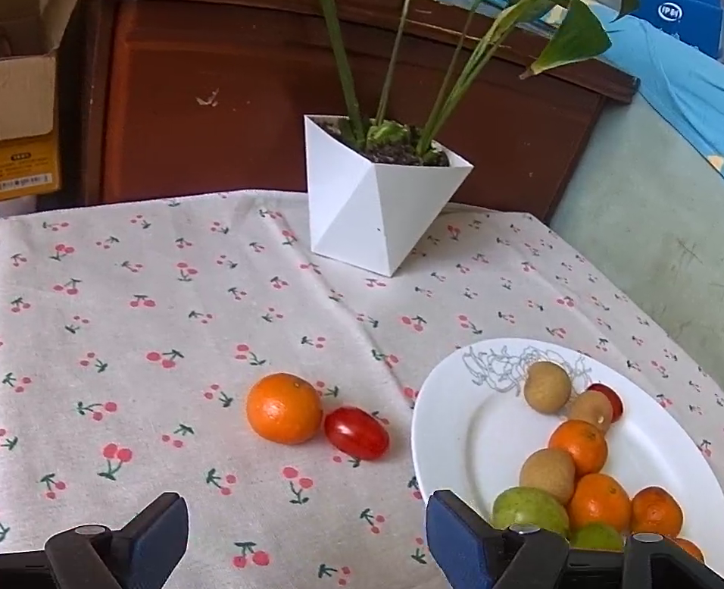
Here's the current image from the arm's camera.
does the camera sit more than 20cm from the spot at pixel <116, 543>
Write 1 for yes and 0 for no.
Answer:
0
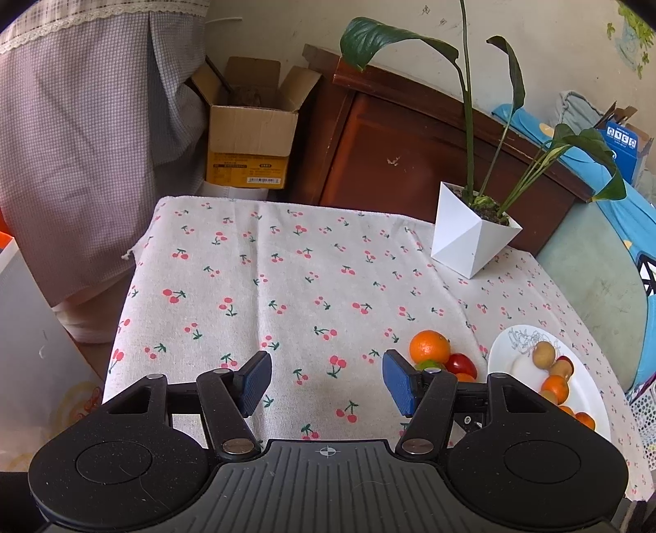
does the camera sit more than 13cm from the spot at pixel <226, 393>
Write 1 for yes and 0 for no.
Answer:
0
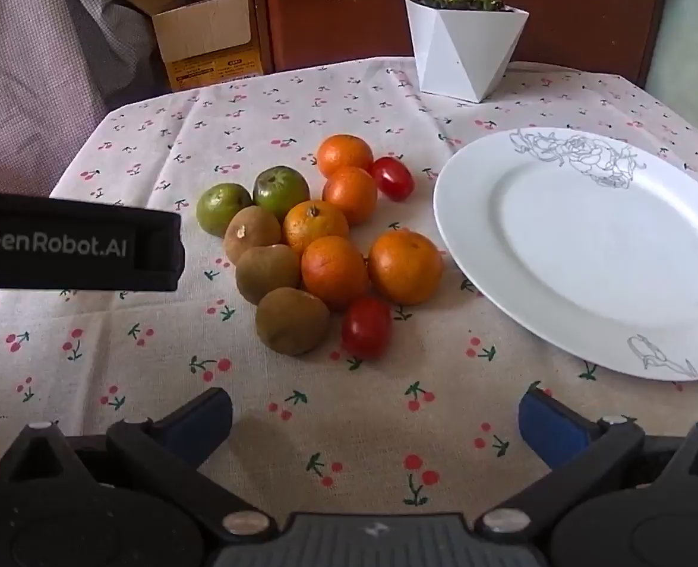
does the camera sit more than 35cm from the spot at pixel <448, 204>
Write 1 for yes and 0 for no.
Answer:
0
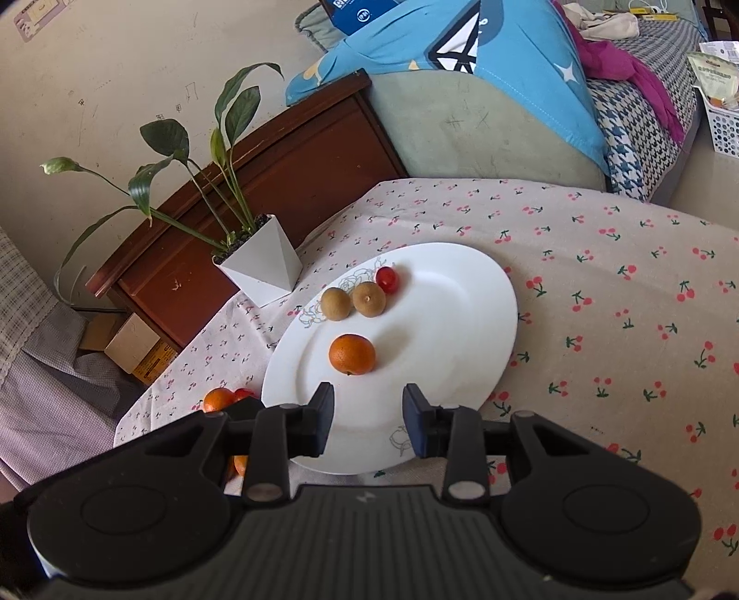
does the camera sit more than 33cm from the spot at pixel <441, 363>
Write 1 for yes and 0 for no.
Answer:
0
